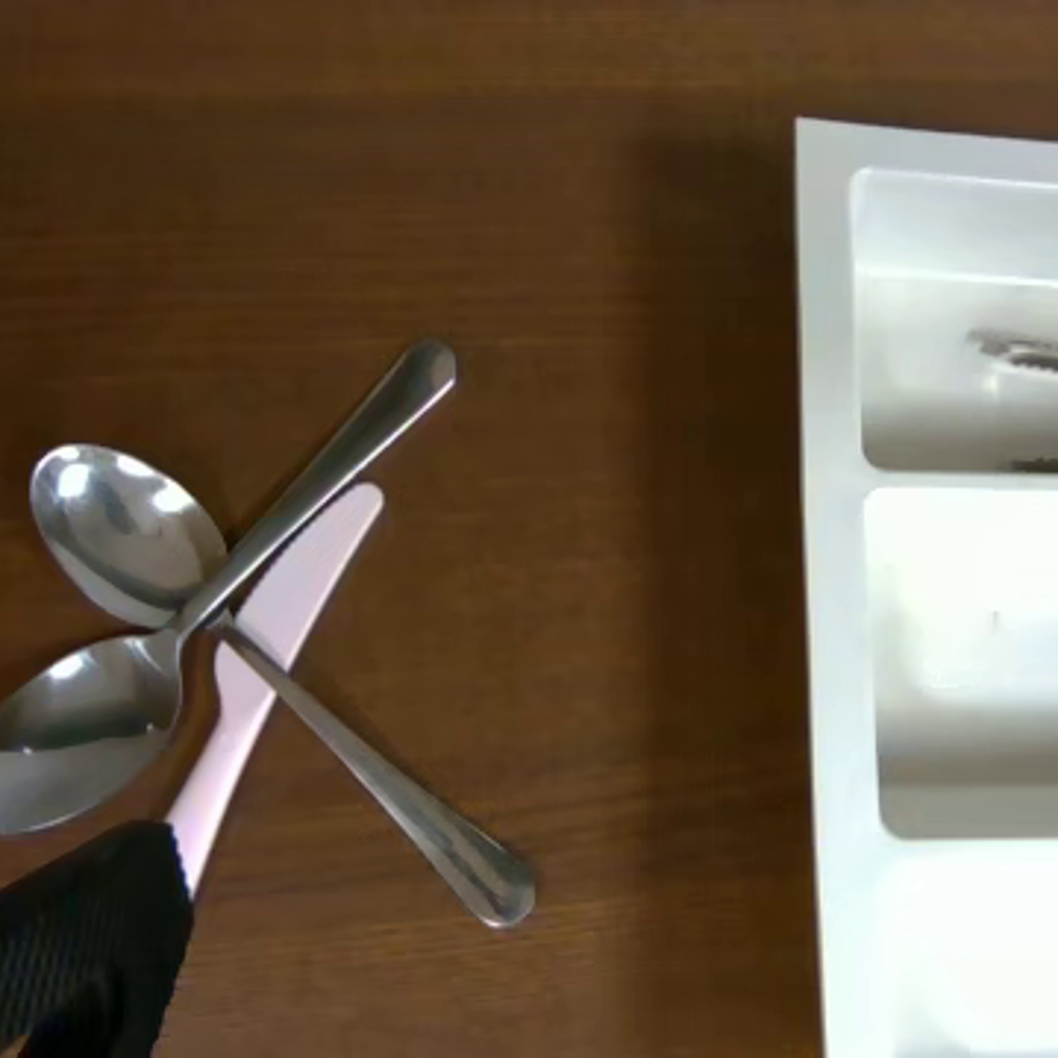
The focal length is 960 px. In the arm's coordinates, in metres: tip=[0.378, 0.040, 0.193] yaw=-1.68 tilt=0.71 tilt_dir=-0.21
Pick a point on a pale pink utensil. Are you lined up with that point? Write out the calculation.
Pale pink utensil: at (227, 733)
Going straight down, the gripper lands at: (577, 804)
Offset right in the picture ≈ -0.104 m
Offset up in the picture ≈ 0.020 m
Picture right, in the arm's axes = (cos(yaw), sin(yaw)) = (cos(-1.68), sin(-1.68)) = (-0.109, -0.994)
Picture up, in the arm's axes = (-sin(yaw), cos(yaw)) = (0.994, -0.109)
Move = offset right × picture right + offset up × picture up = -0.104 × (-0.109, -0.994) + 0.020 × (0.994, -0.109) = (0.031, 0.101) m
Goal = tip + move = (0.378, 0.040) + (0.031, 0.101) = (0.409, 0.141) m
Length of the move = √(0.031² + 0.101²) = 0.106 m
Lined up (within 0.02 m)? 0.106 ≥ 0.02, so no
